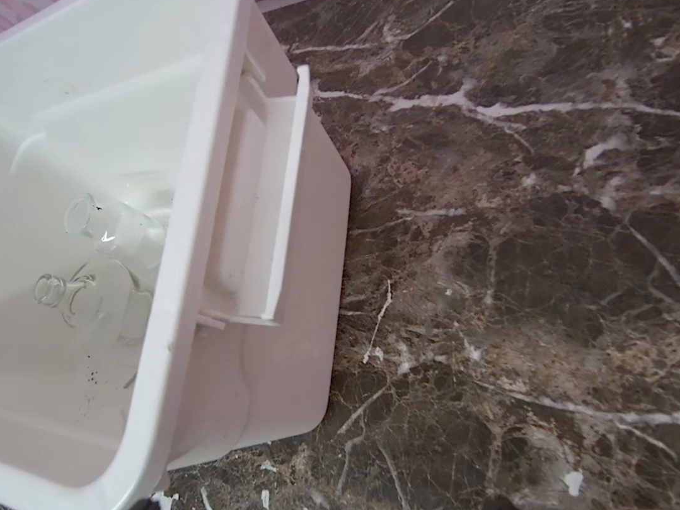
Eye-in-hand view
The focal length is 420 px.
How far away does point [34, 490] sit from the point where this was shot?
0.135 m
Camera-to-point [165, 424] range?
0.126 m
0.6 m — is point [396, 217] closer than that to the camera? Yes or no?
Yes
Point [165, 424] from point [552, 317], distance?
0.210 m
